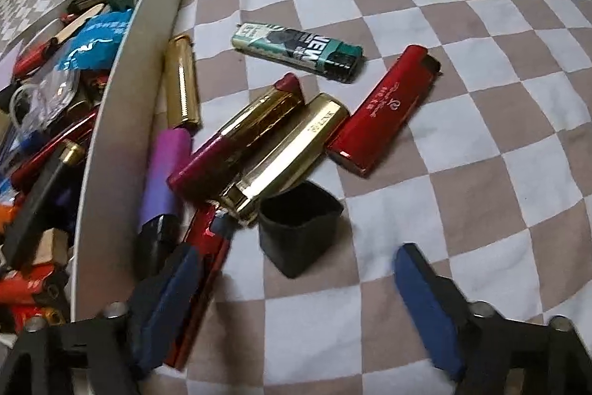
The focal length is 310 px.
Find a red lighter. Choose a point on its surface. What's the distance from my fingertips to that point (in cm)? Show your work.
Where the fingertips would meet: pixel (301, 251), depth ≈ 12.9 cm
Red lighter: pixel (386, 109), depth ≈ 14.0 cm
Forward = object depth − fingertip depth = 14.0 − 12.9 = 1.1 cm
Right of the fingertips ≈ 4.0 cm
Down from the fingertips ≈ -6.3 cm
Straight-line distance = √(forward² + right² + down²) = √(1.1² + 4.0² + (-6.3)²) = 7.5 cm
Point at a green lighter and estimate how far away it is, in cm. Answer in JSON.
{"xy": [298, 52], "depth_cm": 16.7}
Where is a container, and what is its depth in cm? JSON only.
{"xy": [114, 142], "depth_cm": 13.3}
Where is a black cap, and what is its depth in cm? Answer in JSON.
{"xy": [298, 231], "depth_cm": 10.4}
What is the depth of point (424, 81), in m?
0.146
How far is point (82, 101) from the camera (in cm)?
16.4
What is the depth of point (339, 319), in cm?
11.1
